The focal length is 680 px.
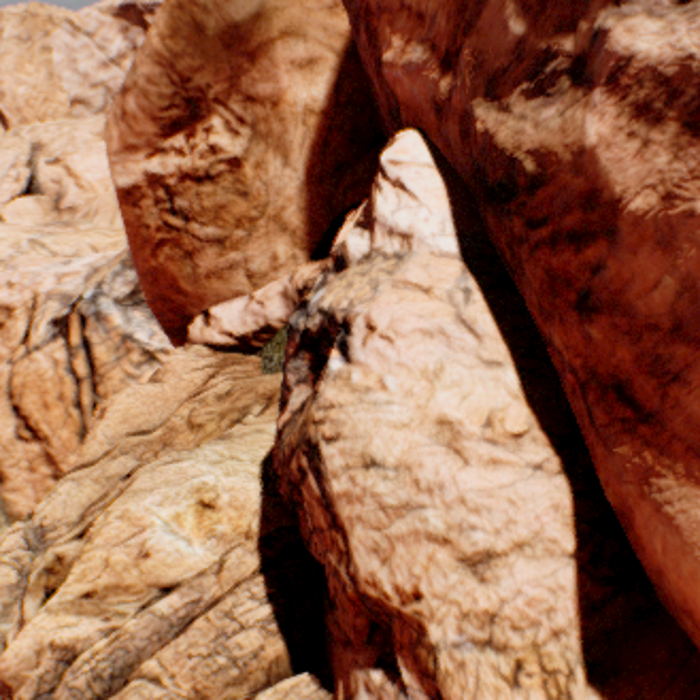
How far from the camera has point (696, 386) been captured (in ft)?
7.02

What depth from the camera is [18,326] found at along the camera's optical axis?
83.5 feet

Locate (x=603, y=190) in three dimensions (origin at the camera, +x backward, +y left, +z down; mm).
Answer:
(-2396, -949, -600)

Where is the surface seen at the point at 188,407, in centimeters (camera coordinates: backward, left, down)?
(-540, 114, 41)

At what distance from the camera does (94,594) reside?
4.40 metres

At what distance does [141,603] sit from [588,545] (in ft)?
8.88

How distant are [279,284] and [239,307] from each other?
1.38 ft

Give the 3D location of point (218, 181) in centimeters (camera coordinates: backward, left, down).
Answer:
(-573, 101, -137)

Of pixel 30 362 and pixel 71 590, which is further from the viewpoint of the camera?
pixel 30 362

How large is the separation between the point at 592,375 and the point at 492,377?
48 cm

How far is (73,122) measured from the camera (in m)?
60.2

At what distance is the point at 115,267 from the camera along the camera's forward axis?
23450 mm

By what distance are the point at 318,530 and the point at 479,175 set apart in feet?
6.12

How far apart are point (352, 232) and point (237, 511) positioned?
1.83 metres

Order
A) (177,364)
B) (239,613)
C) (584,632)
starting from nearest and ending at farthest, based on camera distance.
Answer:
(584,632), (239,613), (177,364)

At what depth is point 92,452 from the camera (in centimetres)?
564

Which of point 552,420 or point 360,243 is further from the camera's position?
point 360,243

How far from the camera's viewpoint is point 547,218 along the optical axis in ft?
9.04

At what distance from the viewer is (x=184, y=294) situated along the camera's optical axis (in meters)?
6.18

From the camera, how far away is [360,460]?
2976 millimetres

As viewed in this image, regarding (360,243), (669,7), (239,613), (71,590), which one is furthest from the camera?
(71,590)

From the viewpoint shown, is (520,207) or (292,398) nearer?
(520,207)

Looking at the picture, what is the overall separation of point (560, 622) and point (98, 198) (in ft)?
171
